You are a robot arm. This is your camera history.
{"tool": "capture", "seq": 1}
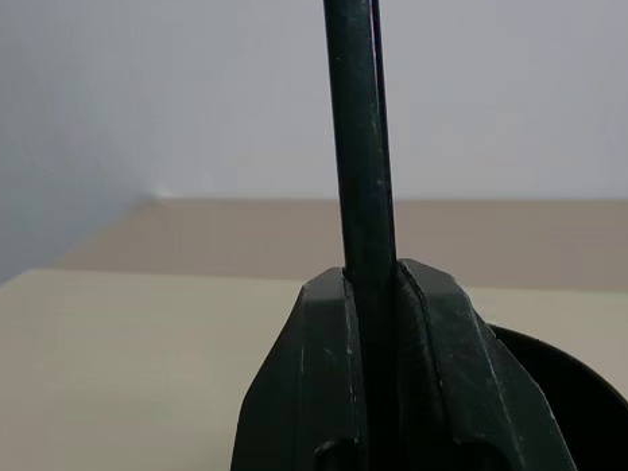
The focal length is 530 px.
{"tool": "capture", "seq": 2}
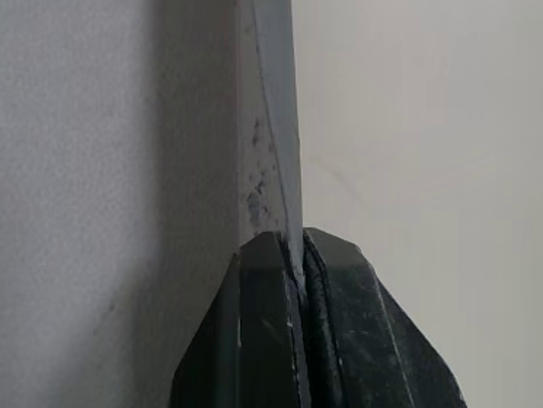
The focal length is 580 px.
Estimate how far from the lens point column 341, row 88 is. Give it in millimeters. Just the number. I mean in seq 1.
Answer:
90
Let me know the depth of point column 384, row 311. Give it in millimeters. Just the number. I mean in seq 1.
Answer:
90
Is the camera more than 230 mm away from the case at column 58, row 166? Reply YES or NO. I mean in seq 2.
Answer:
NO.
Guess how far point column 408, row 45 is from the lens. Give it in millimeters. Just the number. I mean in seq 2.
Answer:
135
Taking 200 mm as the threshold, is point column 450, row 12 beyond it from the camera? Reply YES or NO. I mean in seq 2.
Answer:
NO.
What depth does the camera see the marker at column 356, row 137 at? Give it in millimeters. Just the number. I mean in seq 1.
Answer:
90
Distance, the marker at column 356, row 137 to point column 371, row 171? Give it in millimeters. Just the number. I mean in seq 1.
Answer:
6
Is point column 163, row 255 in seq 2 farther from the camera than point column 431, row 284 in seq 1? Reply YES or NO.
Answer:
YES.
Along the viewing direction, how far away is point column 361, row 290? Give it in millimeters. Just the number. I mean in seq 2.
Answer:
74
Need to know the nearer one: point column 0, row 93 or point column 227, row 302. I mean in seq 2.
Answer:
point column 227, row 302
